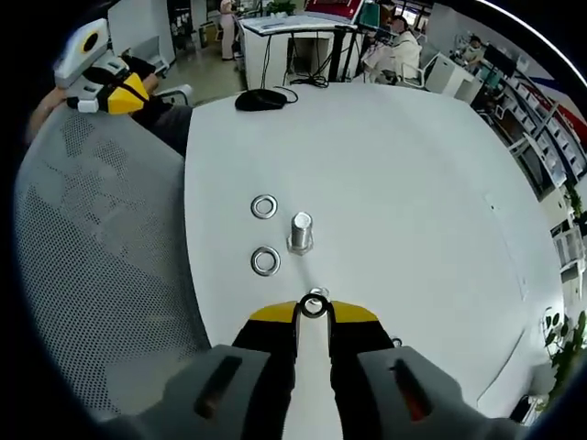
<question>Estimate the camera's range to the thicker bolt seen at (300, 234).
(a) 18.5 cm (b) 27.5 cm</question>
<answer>(a) 18.5 cm</answer>
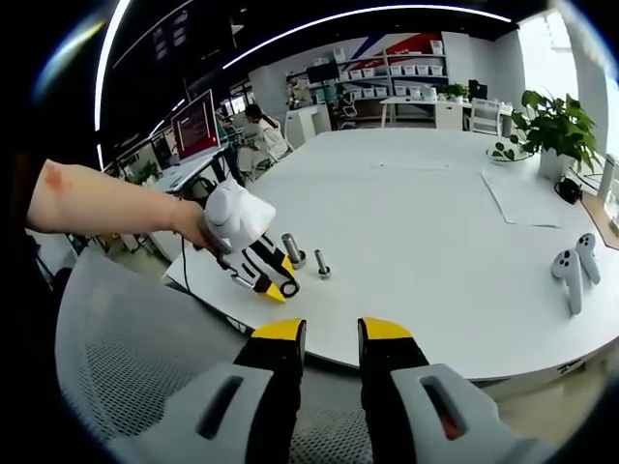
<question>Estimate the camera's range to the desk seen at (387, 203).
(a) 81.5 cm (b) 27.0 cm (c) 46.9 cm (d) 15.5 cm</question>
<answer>(c) 46.9 cm</answer>
